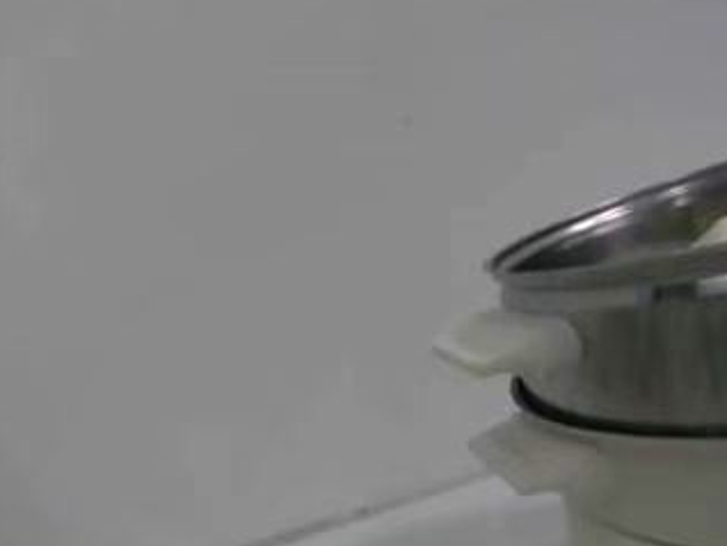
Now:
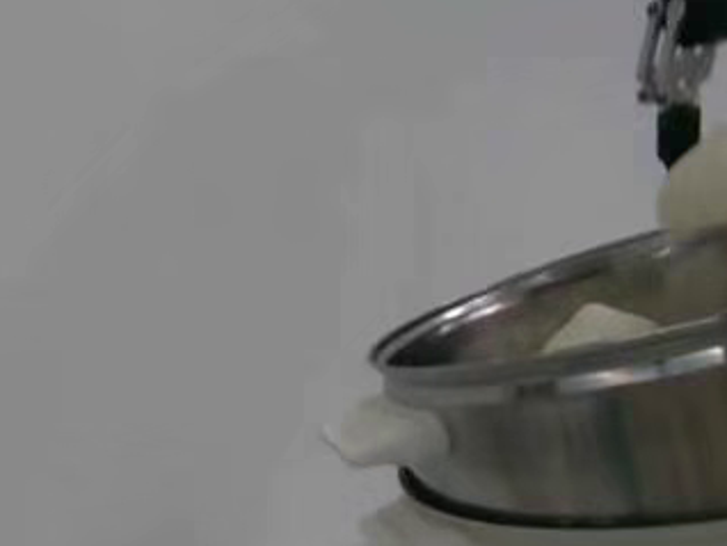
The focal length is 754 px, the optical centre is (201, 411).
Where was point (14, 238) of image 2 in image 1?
[107, 158]
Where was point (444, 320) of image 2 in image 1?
[570, 234]
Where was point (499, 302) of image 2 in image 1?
[629, 215]
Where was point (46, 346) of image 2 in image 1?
[137, 268]
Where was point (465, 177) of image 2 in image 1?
[581, 90]
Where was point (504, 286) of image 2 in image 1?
[636, 199]
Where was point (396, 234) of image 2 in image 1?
[503, 152]
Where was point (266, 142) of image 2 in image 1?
[367, 55]
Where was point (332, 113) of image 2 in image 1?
[439, 21]
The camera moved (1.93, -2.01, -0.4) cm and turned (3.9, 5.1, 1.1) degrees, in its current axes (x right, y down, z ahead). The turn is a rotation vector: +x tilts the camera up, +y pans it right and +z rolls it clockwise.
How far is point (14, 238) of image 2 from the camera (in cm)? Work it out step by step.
In image 1: (107, 158)
Lens distortion: small
With the camera's turn undone = (107, 158) rotated by (-3.9, -5.1, -1.1) degrees = (36, 213)
Shift in y = 213 − 238 = -25 px
Pixels from centre = 213 − 411 = -198 px
Depth = (focal length × move down − pixels from centre × move ahead) / shift = (754 × (-2.01) − (-198) × (-0.4)) / (-25) = (-1515.54 − 79.2) / (-25) = -1594.74 / (-25) = 63.8 cm
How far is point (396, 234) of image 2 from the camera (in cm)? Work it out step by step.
In image 1: (503, 152)
Lens distortion: small
With the camera's turn undone = (503, 152) rotated by (-3.9, -5.1, -1.1) degrees = (418, 210)
Shift in y = 210 − 234 = -24 px
Pixels from centre = 210 − 411 = -201 px
Depth = (focal length × move down − pixels from centre × move ahead) / shift = (754 × (-2.01) − (-201) × (-0.4)) / (-24) = (-1515.54 − 80.4) / (-24) = -1595.94 / (-24) = 66.5 cm
